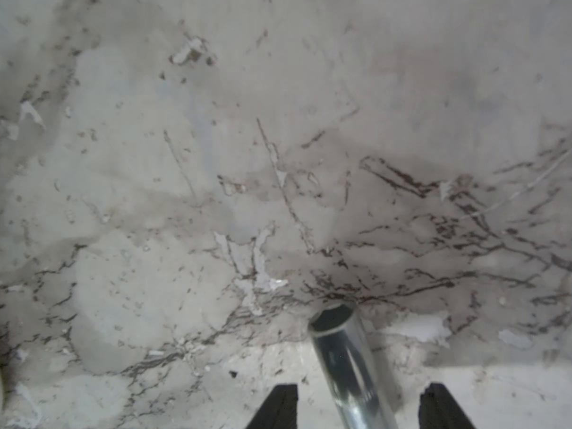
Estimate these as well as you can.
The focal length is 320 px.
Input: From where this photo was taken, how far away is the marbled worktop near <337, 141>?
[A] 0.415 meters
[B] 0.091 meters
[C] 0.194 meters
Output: B
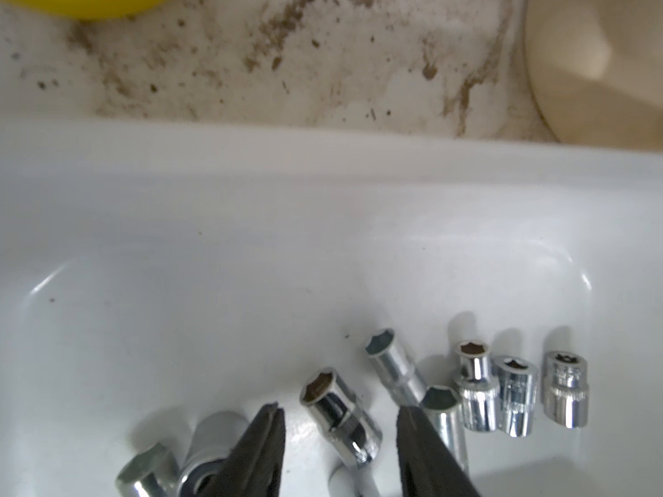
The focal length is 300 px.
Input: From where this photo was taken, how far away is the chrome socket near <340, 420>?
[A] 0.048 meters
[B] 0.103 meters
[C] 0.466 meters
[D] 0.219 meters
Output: B
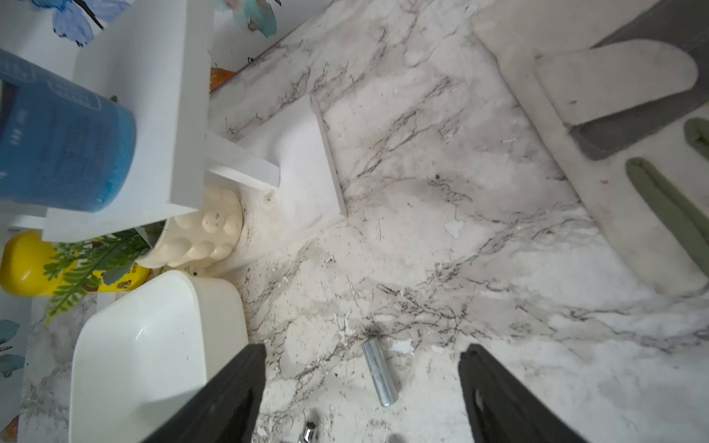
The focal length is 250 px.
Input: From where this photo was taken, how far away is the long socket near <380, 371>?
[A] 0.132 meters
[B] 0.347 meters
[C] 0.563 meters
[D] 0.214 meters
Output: D
